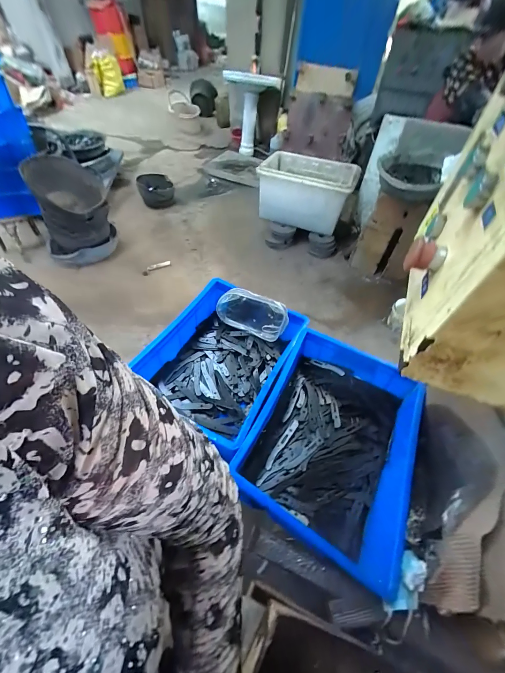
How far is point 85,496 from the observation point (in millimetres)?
145

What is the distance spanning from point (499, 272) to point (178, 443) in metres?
0.260

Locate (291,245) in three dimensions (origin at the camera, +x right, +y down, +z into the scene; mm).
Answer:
(329, -780, 2266)

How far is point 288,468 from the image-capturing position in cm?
56.8

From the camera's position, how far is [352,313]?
1.748m

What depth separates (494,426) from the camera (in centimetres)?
38.0

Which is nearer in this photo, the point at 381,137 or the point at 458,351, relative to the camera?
the point at 458,351

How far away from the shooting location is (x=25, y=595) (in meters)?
0.116

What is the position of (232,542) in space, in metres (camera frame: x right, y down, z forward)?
(-0.018, 0.192, 0.247)

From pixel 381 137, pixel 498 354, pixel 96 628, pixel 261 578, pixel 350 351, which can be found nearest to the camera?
pixel 96 628

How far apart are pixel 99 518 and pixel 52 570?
0.095ft

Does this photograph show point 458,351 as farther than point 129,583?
Yes

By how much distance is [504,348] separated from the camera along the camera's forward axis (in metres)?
0.222

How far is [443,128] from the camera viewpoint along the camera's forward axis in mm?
1613

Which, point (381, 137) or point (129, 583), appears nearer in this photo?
point (129, 583)

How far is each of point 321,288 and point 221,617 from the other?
2.115 metres

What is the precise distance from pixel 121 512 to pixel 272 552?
416 mm

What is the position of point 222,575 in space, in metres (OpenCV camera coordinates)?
(-0.026, 0.210, 0.233)

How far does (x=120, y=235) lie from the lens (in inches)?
79.51

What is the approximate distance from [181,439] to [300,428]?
458 mm

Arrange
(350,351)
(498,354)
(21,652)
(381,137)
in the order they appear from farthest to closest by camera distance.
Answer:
(381,137)
(350,351)
(498,354)
(21,652)

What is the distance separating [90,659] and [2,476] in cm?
12.0

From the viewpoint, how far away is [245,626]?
1.231 feet
